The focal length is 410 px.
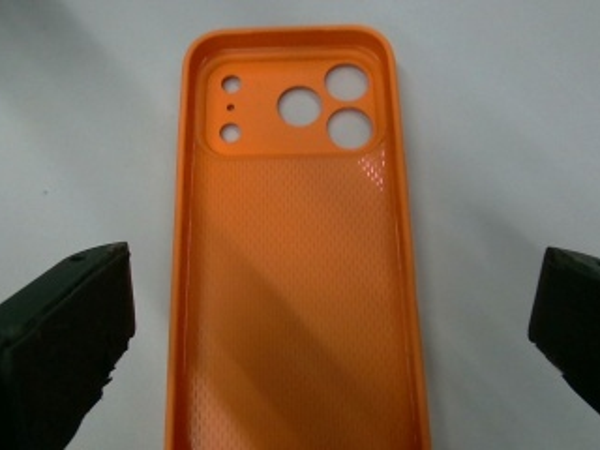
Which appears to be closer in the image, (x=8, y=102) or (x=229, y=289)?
(x=229, y=289)

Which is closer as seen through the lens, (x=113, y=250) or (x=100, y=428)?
(x=113, y=250)

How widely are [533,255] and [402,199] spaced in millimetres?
47

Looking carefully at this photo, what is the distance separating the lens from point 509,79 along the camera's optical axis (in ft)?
0.50

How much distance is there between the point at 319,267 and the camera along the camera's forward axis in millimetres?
133

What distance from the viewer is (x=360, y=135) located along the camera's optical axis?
0.15 m

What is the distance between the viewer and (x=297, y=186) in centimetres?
14.1

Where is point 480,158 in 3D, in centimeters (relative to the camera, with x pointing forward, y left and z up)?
(14.4, -6.3, 2.3)

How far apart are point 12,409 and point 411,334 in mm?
103

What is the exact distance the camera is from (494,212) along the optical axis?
0.455 ft

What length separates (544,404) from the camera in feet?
0.40

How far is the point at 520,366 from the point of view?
126mm

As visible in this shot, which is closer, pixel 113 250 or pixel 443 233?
pixel 113 250

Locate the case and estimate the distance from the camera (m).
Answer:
[297,261], 0.134 m

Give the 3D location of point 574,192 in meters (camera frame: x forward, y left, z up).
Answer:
(0.140, -0.093, 0.011)

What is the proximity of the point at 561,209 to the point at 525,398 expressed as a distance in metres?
0.06

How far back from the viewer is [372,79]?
151mm

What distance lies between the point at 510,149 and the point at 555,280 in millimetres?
76
